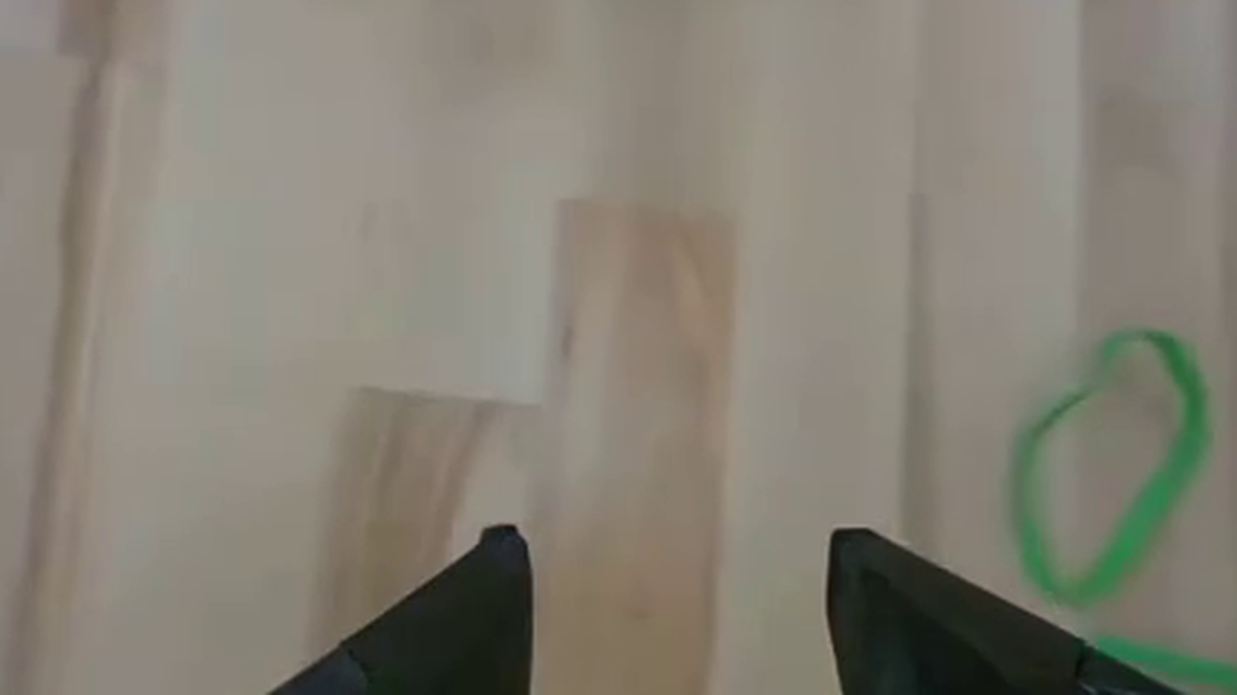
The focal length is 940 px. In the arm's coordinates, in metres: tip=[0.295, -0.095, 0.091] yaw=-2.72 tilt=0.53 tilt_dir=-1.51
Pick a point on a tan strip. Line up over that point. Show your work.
Tan strip: at (627, 543)
Going straight down, the gripper lands at: (558, 554)
Error right in the picture ≈ 0.016 m
Error up in the picture ≈ 0.002 m
Picture right, in the arm's axes = (cos(yaw), sin(yaw)) = (cos(-2.72), sin(-2.72)) = (-0.912, -0.409)
Picture up, in the arm's axes = (-sin(yaw), cos(yaw)) = (0.409, -0.912)
Move = error right × picture right + error up × picture up = 0.016 × (-0.912, -0.409) + 0.002 × (0.409, -0.912) = (-0.014, -0.008) m
Goal = tip + move = (0.295, -0.095) + (-0.014, -0.008) = (0.281, -0.103) m
Distance to move = √((-0.014)² + (-0.008)²) = 0.016 m
Already lined up (within 0.02 m)? 0.016 < 0.02, so yes
